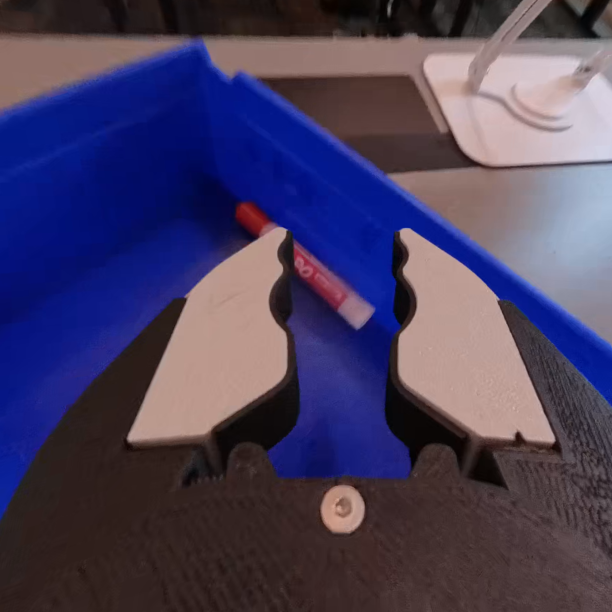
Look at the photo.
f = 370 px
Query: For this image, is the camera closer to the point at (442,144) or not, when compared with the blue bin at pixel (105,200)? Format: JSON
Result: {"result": false}
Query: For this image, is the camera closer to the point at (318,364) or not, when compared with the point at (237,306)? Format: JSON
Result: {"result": false}
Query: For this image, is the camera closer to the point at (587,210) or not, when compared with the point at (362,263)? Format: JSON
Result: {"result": false}
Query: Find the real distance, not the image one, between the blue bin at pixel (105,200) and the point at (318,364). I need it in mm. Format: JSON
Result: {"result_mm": 166}
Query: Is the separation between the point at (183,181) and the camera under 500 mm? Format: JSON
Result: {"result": true}
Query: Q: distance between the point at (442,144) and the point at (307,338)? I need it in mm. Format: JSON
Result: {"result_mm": 226}
